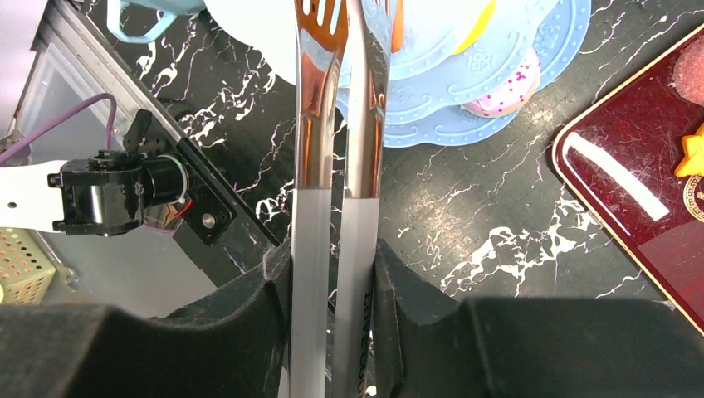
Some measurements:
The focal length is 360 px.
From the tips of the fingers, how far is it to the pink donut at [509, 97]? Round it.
22 cm
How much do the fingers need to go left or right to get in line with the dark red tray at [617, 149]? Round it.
Right 23 cm
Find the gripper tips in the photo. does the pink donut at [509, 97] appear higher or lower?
Higher
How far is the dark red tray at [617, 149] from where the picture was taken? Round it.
30 cm
